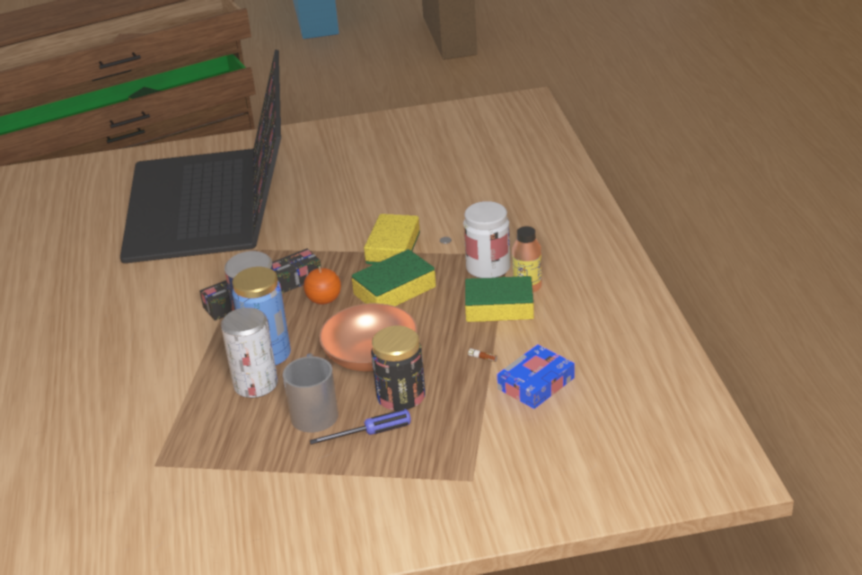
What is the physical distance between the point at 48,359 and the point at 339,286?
0.466 meters

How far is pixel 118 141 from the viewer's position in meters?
3.602

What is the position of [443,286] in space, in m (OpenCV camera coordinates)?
(0.020, -0.002, 2.090)

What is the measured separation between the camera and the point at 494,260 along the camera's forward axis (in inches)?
81.61

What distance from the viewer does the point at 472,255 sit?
2076mm

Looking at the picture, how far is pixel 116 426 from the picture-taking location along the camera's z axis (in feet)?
6.100

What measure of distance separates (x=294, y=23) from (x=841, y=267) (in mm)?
2207

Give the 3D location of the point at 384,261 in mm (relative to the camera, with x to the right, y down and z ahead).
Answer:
(-75, -42, 2089)

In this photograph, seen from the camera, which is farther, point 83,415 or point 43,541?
point 83,415

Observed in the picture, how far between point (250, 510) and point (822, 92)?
268.2cm

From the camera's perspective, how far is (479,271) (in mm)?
2088

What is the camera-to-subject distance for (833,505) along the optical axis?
2456 mm

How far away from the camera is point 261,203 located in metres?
2.168

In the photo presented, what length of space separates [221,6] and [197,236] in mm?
1529

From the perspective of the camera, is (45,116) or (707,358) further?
(45,116)

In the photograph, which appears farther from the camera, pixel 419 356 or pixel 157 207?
pixel 157 207

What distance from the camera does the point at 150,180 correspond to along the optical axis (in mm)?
2416
